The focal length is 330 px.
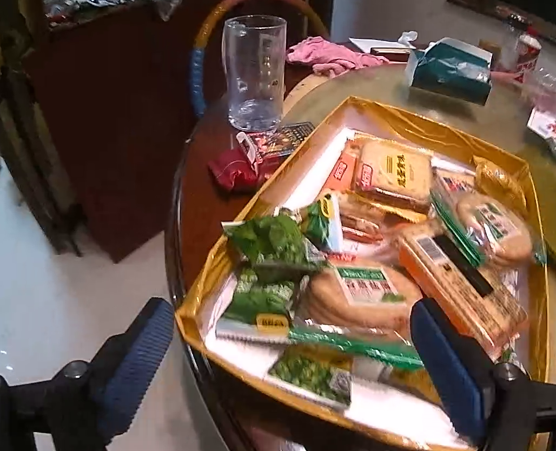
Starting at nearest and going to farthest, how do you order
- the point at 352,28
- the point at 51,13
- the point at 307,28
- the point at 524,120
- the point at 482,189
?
the point at 482,189
the point at 524,120
the point at 51,13
the point at 307,28
the point at 352,28

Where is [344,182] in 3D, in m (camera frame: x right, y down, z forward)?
(0.056, -0.036, 0.276)

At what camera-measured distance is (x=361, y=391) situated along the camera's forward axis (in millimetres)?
179

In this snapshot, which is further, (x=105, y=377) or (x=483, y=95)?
(x=483, y=95)

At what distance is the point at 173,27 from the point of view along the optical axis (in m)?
0.994

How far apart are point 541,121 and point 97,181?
4.236 feet

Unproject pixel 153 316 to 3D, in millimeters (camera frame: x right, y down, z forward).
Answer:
(-40, 29, 100)

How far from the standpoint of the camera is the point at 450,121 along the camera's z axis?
1.578 feet

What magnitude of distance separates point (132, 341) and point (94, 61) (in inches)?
43.33

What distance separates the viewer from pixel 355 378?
0.186 m

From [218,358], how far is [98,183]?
3.632 ft

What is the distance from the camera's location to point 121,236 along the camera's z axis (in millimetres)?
1198

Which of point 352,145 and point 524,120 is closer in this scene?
point 352,145

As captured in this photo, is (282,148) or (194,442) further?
(194,442)

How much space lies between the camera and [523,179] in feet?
0.928

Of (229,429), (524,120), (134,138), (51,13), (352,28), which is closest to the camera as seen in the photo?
(229,429)

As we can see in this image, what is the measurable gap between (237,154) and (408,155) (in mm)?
188

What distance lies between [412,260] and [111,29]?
3.643 ft

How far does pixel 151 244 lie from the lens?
1269 millimetres

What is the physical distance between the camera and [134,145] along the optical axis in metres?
1.116

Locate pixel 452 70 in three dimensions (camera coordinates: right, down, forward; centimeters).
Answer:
(28.7, -25.5, 45.2)

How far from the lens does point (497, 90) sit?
581mm

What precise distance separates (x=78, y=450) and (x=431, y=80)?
1.924 feet
